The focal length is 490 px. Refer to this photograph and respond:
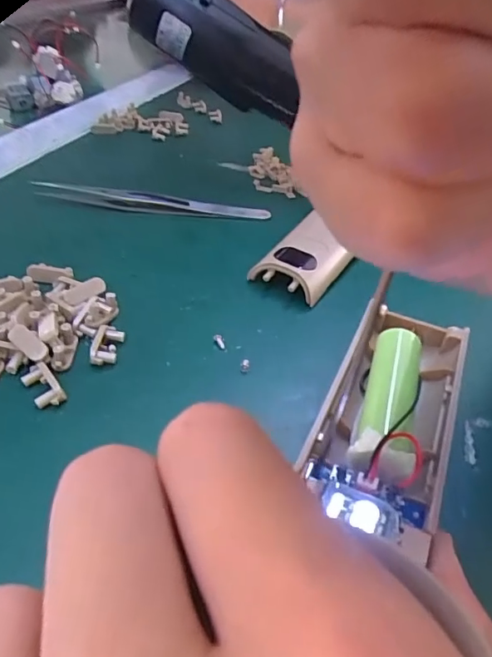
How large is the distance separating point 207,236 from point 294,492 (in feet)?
0.71

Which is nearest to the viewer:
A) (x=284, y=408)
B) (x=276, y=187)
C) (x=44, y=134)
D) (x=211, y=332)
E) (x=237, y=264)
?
(x=284, y=408)

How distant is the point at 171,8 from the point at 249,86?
0.05 meters

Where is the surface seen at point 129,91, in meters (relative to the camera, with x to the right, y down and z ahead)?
(-0.112, -0.227, 0.474)

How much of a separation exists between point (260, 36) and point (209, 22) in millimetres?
27

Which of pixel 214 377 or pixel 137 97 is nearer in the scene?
pixel 214 377

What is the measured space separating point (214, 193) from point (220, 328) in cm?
14.5

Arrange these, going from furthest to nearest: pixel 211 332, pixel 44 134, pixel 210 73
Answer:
1. pixel 44 134
2. pixel 210 73
3. pixel 211 332

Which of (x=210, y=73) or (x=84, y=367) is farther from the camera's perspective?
(x=210, y=73)

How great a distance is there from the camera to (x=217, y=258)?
25.1 cm

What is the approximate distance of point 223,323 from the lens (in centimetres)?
21.0

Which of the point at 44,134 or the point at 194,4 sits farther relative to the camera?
the point at 44,134

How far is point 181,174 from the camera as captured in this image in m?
0.33

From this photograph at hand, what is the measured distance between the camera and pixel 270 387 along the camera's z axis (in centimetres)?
18.6

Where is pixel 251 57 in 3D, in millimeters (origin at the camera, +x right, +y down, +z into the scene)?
(3, -146, 267)

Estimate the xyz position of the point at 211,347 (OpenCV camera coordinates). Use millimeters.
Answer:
(-14, 8, 199)

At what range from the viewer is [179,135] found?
366 mm

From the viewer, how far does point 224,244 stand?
25.9cm

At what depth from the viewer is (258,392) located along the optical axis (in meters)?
0.18

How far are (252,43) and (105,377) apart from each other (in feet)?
0.65

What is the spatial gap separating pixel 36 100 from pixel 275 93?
0.24 meters

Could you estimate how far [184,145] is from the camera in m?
0.36

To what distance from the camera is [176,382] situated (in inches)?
7.29
